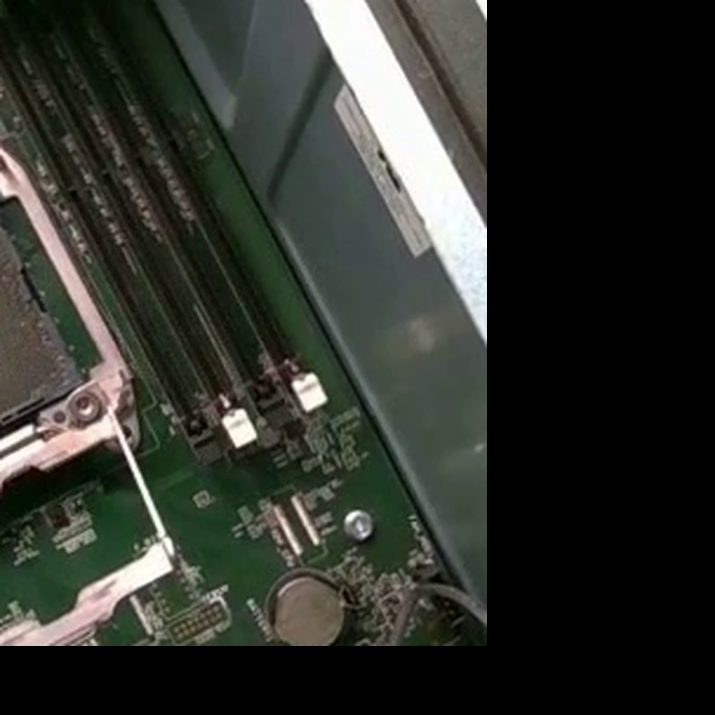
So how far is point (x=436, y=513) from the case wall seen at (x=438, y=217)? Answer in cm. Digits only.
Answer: 15.2
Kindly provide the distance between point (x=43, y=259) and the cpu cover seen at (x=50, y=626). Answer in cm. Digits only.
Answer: 10.1
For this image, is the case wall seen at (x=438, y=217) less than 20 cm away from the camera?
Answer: yes
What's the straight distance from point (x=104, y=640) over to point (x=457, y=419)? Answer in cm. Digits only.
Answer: 12.6
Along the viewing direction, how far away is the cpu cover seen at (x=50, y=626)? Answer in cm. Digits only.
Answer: 24.9
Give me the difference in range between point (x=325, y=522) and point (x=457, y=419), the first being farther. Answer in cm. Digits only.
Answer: 7.6
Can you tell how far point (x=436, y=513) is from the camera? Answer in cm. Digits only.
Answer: 24.9
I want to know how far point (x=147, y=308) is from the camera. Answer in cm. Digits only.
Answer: 25.8
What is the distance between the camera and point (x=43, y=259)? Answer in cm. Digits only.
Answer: 25.9
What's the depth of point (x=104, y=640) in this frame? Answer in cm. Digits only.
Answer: 25.1
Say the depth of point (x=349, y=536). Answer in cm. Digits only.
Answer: 25.7
